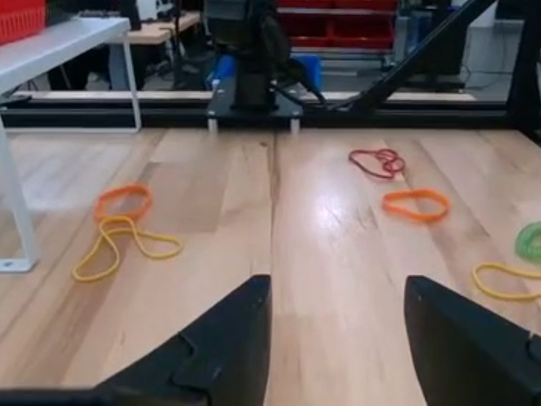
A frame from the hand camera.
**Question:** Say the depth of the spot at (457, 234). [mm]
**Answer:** 395mm

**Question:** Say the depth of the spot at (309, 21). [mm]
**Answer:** 3749mm

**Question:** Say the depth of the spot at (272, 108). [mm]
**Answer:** 631mm

